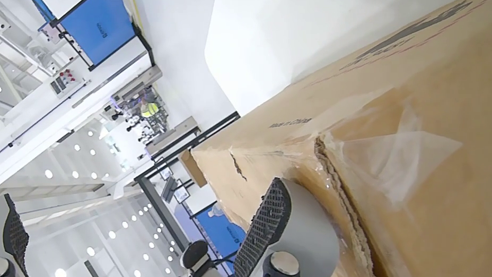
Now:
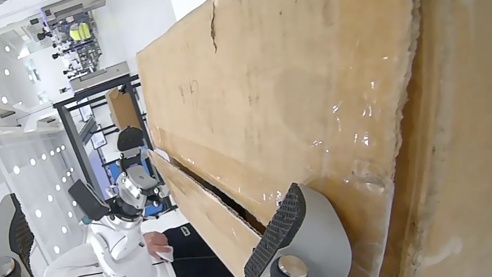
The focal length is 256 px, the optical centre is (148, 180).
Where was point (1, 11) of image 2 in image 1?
[81, 109]
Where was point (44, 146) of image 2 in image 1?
[132, 208]
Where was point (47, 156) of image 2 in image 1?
[137, 216]
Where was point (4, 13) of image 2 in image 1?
[84, 109]
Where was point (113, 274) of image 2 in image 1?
out of view
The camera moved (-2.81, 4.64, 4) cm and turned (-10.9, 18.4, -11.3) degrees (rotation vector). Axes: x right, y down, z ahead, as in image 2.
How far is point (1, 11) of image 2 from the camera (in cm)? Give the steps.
In image 1: (81, 109)
Lens distortion: small
Corrected for the turn = (81, 109) rotated by (10.9, -18.4, 11.3) degrees = (-4, 12)
Shift in x = -4 - 1 = -5 px, too small to triangulate
Depth ≈ 355.9 cm
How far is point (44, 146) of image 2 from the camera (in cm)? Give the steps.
In image 1: (132, 208)
Lens distortion: small
Corrected for the turn = (132, 208) rotated by (10.9, -18.4, 11.3) degrees = (44, 147)
Shift in y = 147 - 146 = 1 px, too small to triangulate
Depth ≈ 660.1 cm
